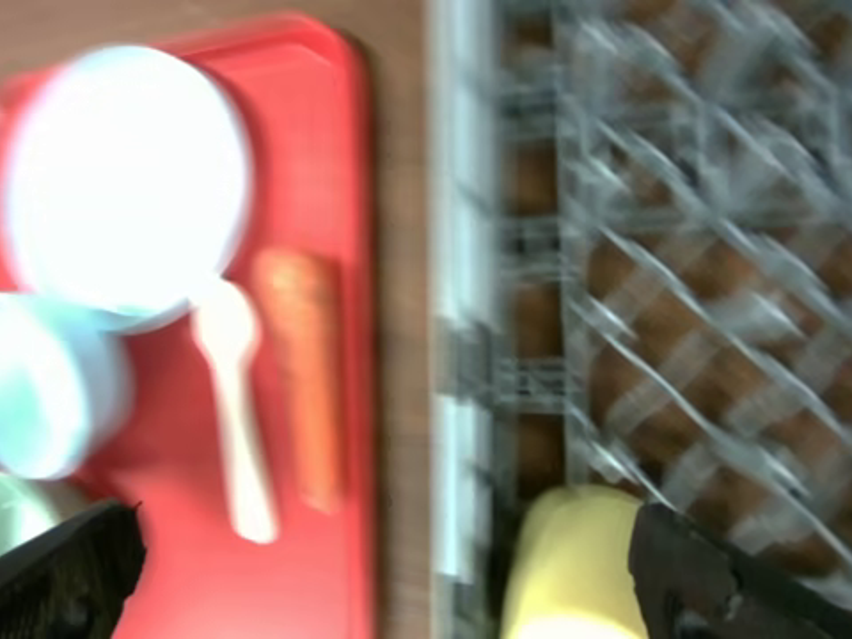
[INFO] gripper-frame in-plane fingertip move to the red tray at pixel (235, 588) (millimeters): left: 90, down: 221
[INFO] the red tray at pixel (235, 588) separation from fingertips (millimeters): 296
